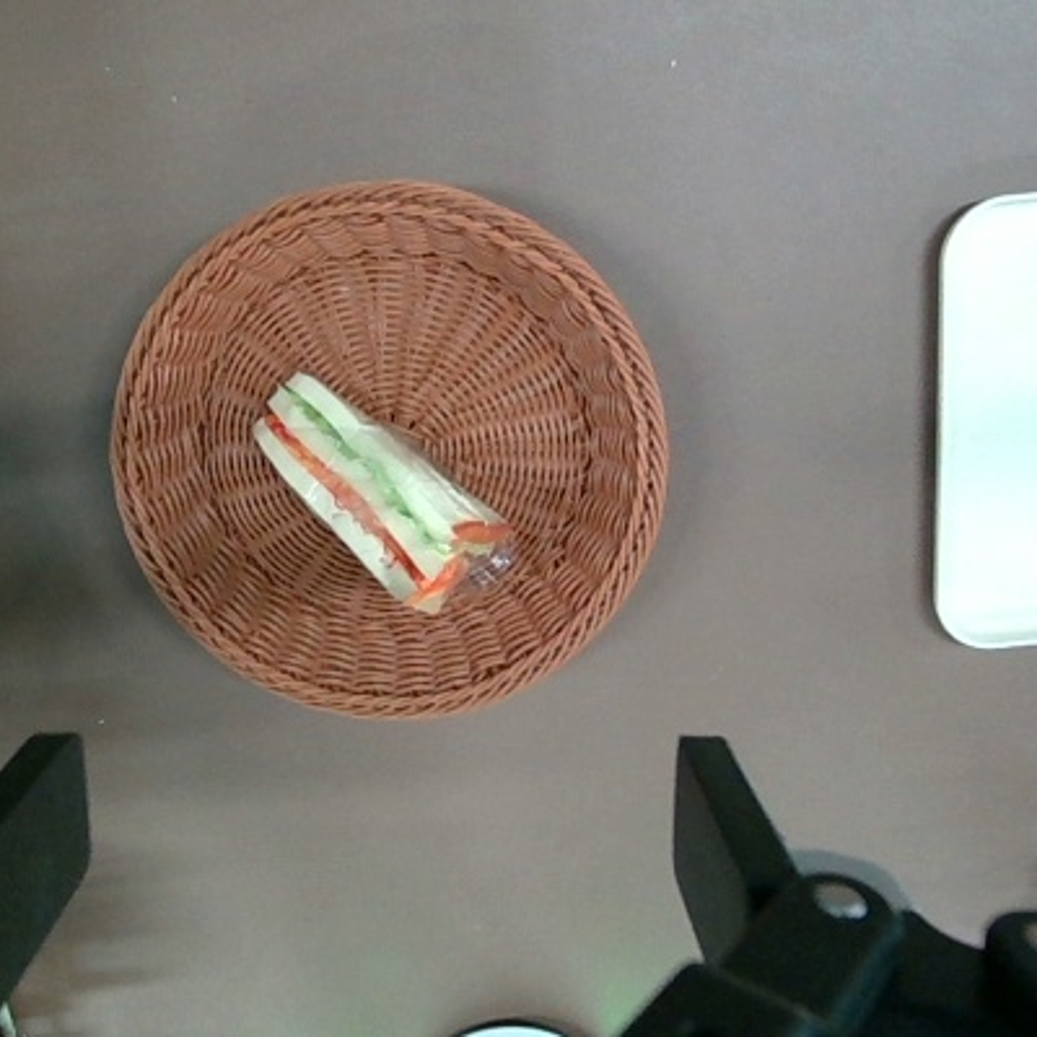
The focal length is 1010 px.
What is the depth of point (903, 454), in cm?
58.2
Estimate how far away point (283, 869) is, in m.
0.655
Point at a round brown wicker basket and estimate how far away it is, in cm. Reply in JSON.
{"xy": [418, 296], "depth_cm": 55.0}
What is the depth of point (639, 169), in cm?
54.5
